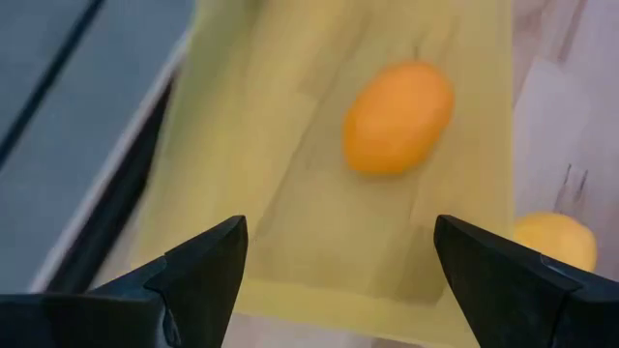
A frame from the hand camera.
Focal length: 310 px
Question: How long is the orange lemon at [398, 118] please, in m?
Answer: 0.078 m

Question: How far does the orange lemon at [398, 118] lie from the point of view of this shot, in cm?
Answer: 17.9 cm

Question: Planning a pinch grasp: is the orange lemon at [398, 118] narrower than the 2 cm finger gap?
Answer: no

